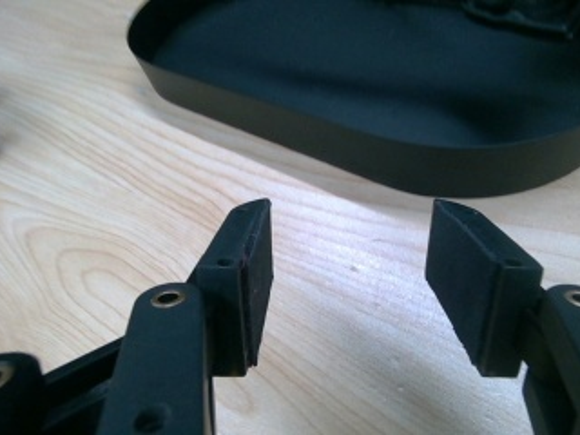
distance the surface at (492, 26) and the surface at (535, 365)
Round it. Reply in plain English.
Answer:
It's about 9 inches.
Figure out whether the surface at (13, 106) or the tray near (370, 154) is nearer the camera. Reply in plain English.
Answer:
I'd say the tray near (370, 154).
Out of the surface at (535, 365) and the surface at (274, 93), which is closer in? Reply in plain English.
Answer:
Going with the surface at (535, 365).
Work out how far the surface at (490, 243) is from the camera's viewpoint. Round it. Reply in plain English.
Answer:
I'd say 3 inches.
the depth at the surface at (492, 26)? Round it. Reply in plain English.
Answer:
It's roughly 9 inches from the lens.
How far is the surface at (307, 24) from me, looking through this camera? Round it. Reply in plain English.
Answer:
Approximately 11 inches.
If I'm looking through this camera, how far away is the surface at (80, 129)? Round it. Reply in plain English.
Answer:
Its depth is about 10 inches.
